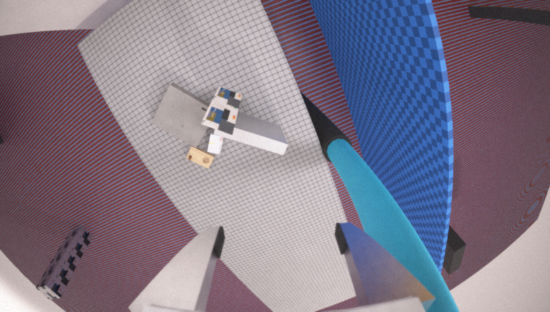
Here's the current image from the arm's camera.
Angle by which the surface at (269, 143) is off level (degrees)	1°
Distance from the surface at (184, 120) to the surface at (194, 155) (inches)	4.5 inches
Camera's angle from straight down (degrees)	27°
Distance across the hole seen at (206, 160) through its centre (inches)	0.8 inches
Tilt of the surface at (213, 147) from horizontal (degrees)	0°
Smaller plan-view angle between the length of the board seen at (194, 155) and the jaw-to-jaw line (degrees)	33°
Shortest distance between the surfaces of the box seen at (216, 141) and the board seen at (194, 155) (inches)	0.3 inches
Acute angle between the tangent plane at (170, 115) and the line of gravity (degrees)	90°
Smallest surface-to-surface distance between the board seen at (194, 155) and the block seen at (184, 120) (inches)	0.5 inches
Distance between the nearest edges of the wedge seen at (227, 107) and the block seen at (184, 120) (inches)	0.7 inches
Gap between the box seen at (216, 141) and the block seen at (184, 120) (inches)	0.6 inches
